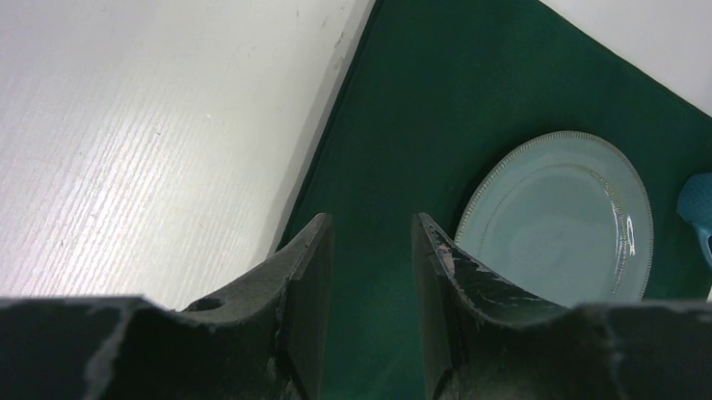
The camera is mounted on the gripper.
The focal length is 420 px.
Operator: Which half of the picture (left or right) would you mask so that the part of the plate at (x=556, y=219) stays visible?
Robot: Left.
Operator: Would nudging the camera rightward bring the green cloth at (x=477, y=74) closer to the middle of the view?
Robot: Yes.
